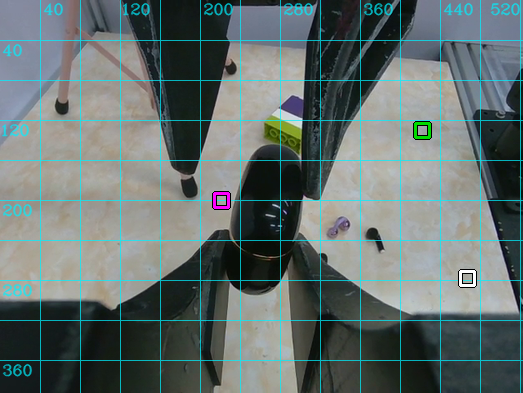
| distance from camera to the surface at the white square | 40.2 cm. |
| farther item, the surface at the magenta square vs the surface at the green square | The surface at the green square. |
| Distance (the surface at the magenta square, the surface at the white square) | 30.8 cm. |
